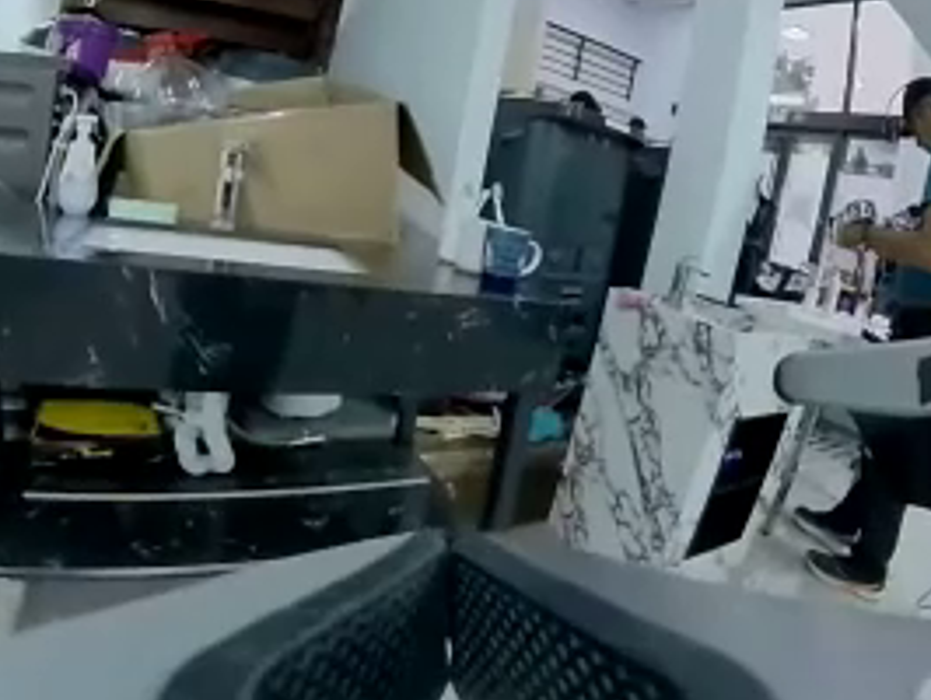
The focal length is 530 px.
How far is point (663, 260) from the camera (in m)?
1.783
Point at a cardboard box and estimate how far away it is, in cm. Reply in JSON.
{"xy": [330, 148], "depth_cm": 105.4}
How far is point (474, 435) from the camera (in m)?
1.530
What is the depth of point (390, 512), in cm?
99.7
